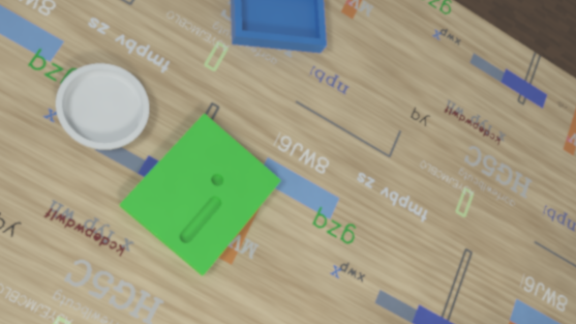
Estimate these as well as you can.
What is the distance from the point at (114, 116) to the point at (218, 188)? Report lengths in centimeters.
9.6
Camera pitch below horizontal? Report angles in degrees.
65
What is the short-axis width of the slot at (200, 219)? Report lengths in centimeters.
1.0
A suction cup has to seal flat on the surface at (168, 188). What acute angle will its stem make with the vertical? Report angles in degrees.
0
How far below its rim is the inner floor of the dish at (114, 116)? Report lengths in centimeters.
0.8
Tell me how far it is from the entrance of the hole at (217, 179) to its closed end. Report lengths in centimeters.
0.5
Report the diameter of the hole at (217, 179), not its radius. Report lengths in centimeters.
1.0
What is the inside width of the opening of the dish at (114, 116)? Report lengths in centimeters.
5.9
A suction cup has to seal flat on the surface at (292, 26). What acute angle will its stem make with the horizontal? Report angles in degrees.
90
